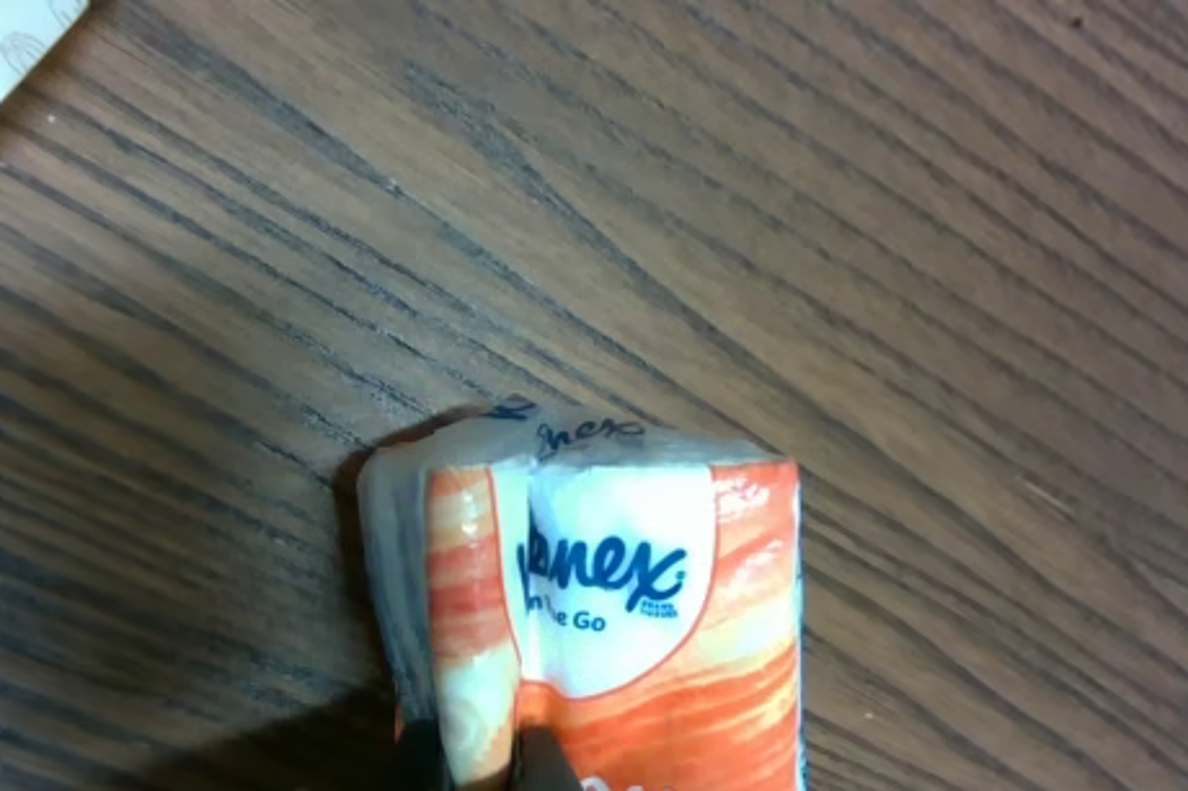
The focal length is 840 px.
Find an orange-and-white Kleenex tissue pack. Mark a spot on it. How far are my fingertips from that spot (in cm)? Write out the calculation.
Where the fingertips would meet: at (489, 770), depth ≈ 9.5 cm
Orange-and-white Kleenex tissue pack: at (582, 533), depth ≈ 8.8 cm
Ahead = object depth − fingertip depth = 8.8 − 9.5 = -0.7 cm
Right of the fingertips ≈ 1.0 cm
Down from the fingertips ≈ -2.7 cm
Total distance = √(ahead² + right² + down²) = √((-0.7)² + 1.0² + (-2.7)²) = 3.0 cm
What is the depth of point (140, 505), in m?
0.096
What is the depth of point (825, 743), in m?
0.129
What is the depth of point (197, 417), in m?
0.098
